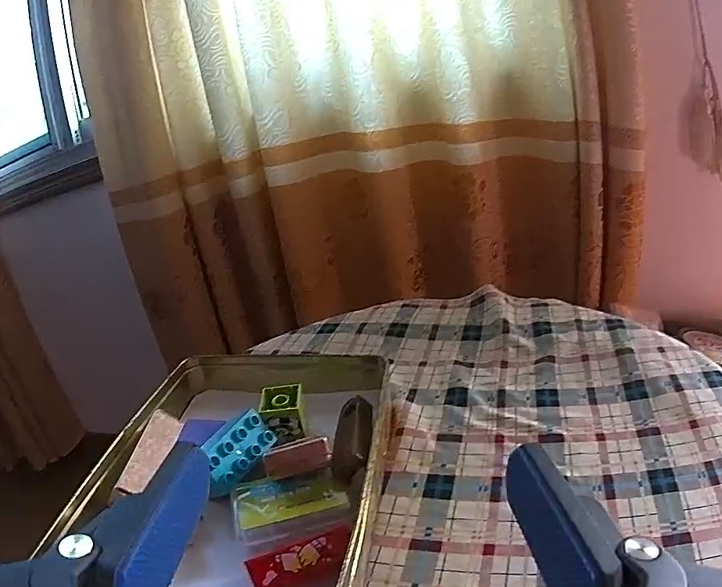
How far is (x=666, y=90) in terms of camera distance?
0.708 metres

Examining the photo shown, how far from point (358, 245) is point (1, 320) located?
1.009 meters

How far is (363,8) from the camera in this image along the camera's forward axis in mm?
645

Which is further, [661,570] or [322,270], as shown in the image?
[322,270]

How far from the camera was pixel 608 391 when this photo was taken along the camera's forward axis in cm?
36.9

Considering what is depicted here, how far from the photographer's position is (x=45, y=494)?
3.622 feet

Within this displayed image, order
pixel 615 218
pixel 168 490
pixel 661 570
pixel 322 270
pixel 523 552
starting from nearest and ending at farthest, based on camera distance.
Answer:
pixel 661 570 → pixel 168 490 → pixel 523 552 → pixel 615 218 → pixel 322 270

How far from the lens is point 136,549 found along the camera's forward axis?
0.220ft

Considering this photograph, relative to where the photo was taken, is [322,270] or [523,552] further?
[322,270]

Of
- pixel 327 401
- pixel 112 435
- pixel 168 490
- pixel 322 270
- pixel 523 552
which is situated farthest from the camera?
pixel 112 435

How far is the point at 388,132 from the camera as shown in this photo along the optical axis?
72.6 centimetres

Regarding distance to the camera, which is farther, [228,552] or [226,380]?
[226,380]

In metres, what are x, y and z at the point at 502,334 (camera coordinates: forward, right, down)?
(0.467, 0.143, 0.041)

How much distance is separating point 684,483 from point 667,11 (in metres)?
0.839

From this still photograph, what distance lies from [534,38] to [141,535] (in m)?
0.789

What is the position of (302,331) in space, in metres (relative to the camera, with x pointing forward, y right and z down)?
(0.548, -0.067, 0.044)

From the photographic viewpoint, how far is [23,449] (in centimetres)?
112.2

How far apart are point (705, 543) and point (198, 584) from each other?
0.317 metres

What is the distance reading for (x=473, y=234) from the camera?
29.38 inches

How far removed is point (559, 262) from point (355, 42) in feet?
1.584

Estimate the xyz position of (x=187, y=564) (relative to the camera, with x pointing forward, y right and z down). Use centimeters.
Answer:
(26.0, -11.2, 17.4)

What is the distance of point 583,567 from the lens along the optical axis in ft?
0.219

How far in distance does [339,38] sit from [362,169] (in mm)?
215
